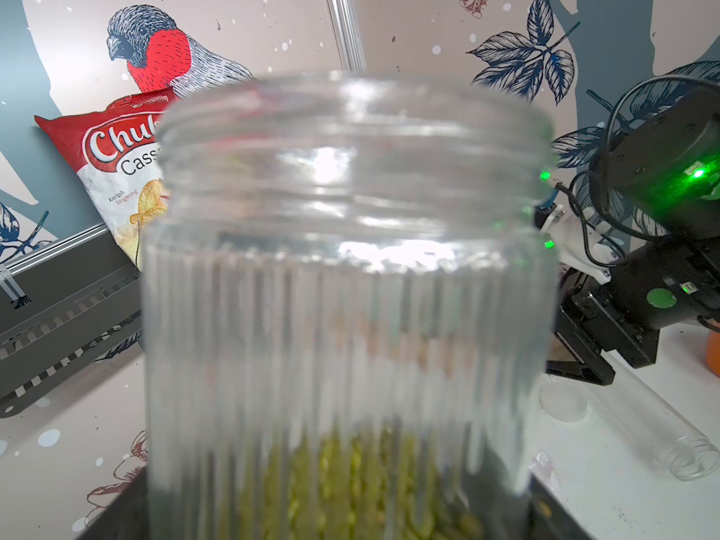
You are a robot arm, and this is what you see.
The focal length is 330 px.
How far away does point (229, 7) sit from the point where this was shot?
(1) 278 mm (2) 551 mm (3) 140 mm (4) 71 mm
2
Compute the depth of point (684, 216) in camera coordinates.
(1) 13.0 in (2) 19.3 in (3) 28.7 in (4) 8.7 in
4
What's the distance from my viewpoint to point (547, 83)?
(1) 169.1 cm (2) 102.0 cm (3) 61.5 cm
3
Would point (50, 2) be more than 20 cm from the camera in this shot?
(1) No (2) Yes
2
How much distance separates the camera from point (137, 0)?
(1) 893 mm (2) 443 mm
2
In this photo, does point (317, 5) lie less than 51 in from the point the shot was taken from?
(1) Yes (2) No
1
